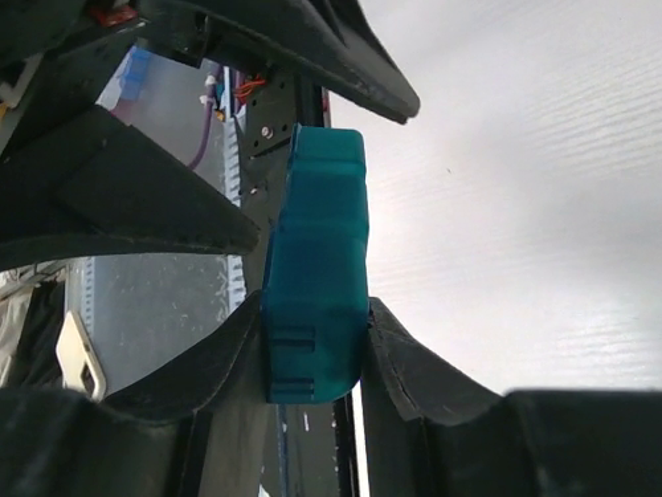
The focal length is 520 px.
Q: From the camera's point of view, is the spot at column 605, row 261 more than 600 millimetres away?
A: no
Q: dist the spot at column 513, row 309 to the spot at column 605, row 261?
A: 55 millimetres
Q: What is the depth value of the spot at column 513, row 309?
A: 288 millimetres
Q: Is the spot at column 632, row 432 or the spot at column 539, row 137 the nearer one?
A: the spot at column 632, row 432
